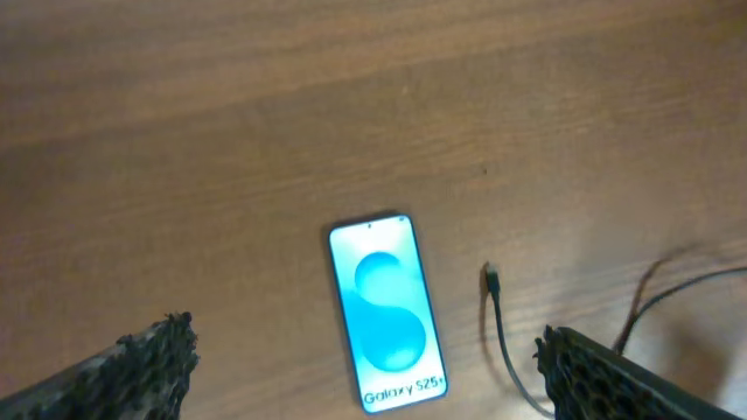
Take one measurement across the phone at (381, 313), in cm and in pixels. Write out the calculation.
Actual size ≈ 7.3 cm
Edge pixels: (346, 321), (429, 303)
Apparent size = √((429 − 346)² + (321 − 303)²) = 85 px
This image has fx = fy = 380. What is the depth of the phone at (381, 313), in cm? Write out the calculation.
Distance = focal length × actual size / apparent size = 380 × 7.3 / 85 = 32.6 cm
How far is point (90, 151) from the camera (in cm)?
32.5
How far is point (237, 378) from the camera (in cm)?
31.2
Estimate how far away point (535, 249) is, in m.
0.353
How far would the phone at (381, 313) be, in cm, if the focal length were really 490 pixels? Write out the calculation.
Distance = focal length × actual size / apparent size = 490 × 7.3 / 85 = 42.1 cm
